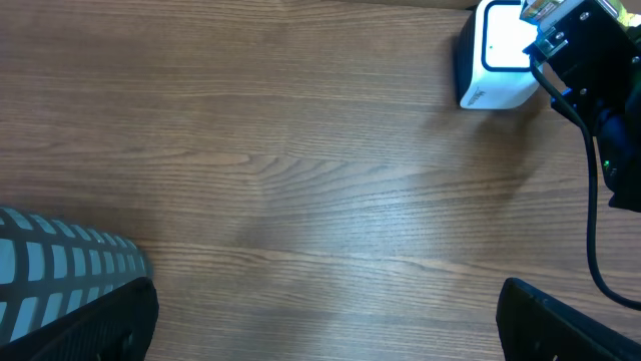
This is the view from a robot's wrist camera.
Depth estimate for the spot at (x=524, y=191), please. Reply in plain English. The distance between the lens and the spot at (x=524, y=191) is 17.1 in.
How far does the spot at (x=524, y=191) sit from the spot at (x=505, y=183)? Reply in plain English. The actual distance between the spot at (x=505, y=183) and the spot at (x=524, y=191) is close to 1.1 in.
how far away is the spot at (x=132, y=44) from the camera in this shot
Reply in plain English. The spot at (x=132, y=44) is at a depth of 18.7 in.
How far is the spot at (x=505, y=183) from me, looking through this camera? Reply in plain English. The spot at (x=505, y=183) has a depth from the camera of 17.2 in.
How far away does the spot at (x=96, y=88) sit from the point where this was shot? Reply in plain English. The spot at (x=96, y=88) lies at roughly 18.1 in from the camera.
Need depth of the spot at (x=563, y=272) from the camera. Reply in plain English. The range from the camera to the spot at (x=563, y=272) is 16.3 in.
